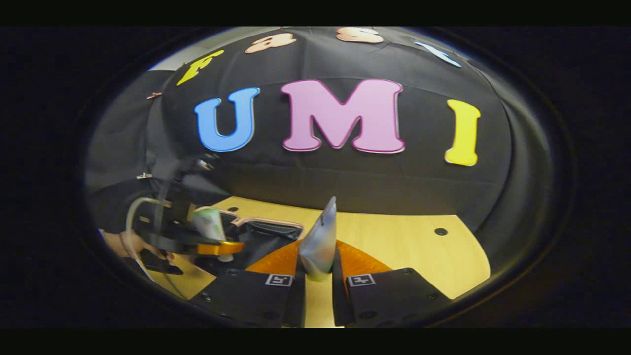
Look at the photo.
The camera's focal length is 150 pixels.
Report the depth value at the surface at <240, 118>. Answer in a sentence.
Answer:
That's 0.430 metres.
Is it the surface at <429, 237> or the surface at <387, 273> that's closer to the camera? Tell me briefly.
Answer:
The surface at <387, 273>.
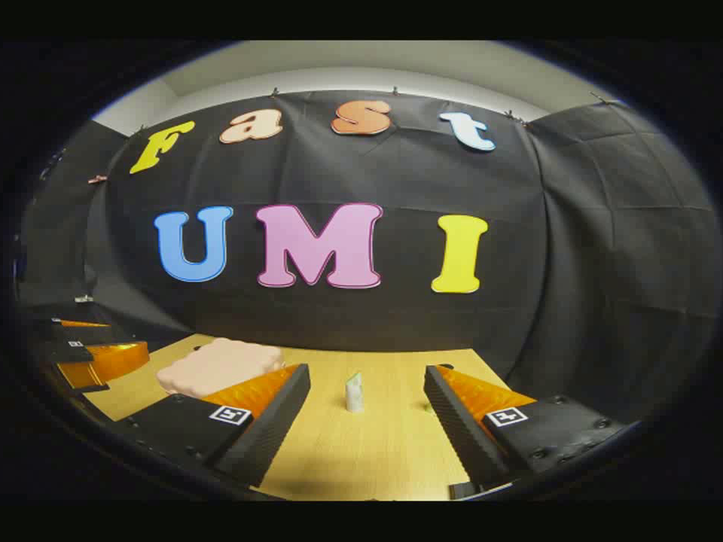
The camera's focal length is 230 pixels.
Report the depth value at the surface at <390, 281>. Answer in a sentence.
Answer:
That's 0.657 metres.
Is it the surface at <388, 418> or the surface at <298, 252> that's closer to the camera? Tell me briefly.
Answer:
The surface at <388, 418>.
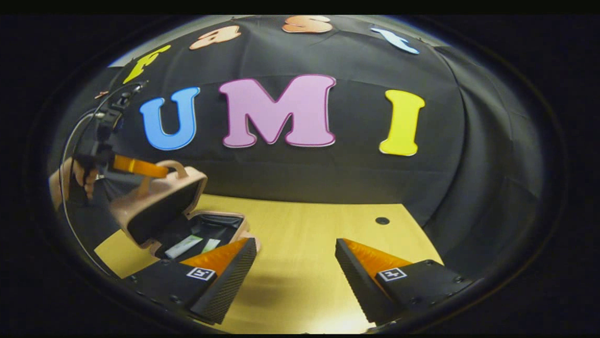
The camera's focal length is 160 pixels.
Report the depth value at the surface at <292, 258>. Answer in a sentence.
Answer:
That's 0.359 metres.
Is it the surface at <234, 200> or the surface at <200, 95> that's closer to the camera? Tell me briefly.
Answer:
The surface at <200, 95>.
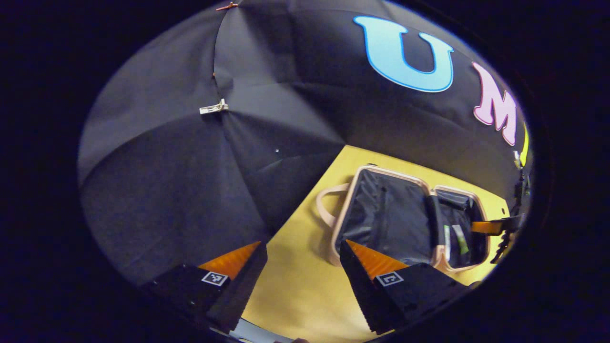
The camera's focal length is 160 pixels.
Report the depth value at the surface at <262, 123>. Answer in a sentence.
Answer:
That's 0.455 metres.
Is it the surface at <310, 148> or the surface at <410, 105> that's closer to the camera? Tell me briefly.
Answer:
The surface at <410, 105>.
